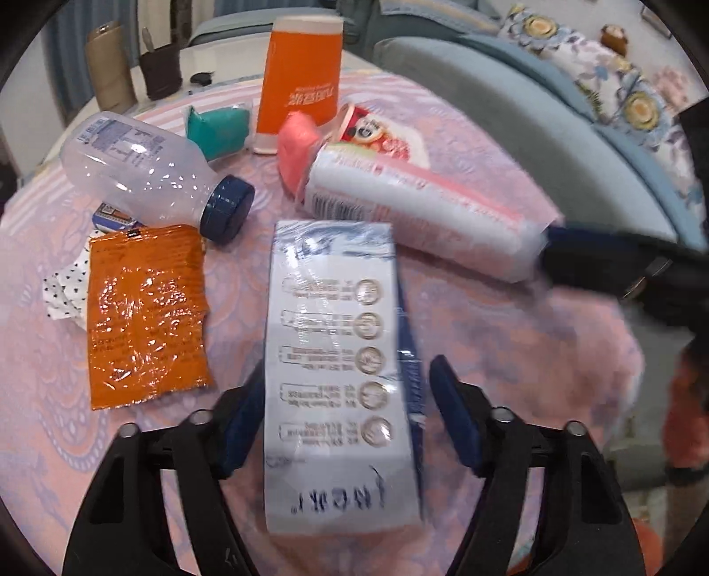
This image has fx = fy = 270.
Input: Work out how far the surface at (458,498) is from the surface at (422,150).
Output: 24 cm.
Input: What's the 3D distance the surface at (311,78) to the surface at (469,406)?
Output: 22 cm.
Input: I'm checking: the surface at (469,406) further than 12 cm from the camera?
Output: No.
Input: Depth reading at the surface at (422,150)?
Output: 19 cm.
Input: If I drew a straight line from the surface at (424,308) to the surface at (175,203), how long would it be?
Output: 15 cm.
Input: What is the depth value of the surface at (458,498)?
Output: 10 cm.
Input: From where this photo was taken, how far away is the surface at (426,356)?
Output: 14 cm.
